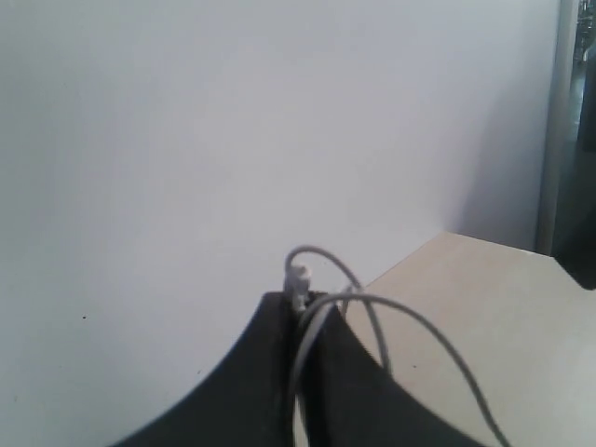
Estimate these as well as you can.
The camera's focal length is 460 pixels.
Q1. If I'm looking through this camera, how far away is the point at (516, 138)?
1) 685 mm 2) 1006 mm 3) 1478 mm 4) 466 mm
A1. 2

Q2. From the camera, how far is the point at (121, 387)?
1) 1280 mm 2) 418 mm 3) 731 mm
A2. 2

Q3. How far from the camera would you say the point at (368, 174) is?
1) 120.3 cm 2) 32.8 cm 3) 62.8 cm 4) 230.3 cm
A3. 3

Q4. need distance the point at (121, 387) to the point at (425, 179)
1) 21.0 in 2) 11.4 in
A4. 1

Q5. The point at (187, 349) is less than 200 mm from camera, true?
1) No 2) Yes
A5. 1

